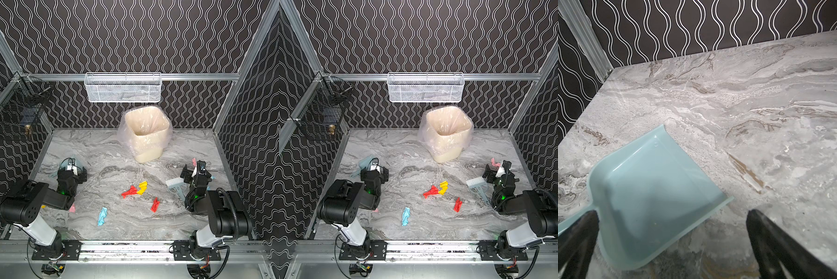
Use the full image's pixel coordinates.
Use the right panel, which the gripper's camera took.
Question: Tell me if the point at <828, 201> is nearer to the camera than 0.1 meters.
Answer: No

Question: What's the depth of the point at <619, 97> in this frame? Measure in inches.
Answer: It's roughly 11.7 inches from the lens.

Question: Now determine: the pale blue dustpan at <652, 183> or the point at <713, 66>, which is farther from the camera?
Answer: The more distant is the point at <713, 66>.

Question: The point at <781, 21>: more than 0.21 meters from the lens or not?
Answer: Yes

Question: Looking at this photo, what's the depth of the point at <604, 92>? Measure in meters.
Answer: Depth: 0.319 meters.

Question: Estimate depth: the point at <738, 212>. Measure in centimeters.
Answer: Maybe 15.5 centimeters.

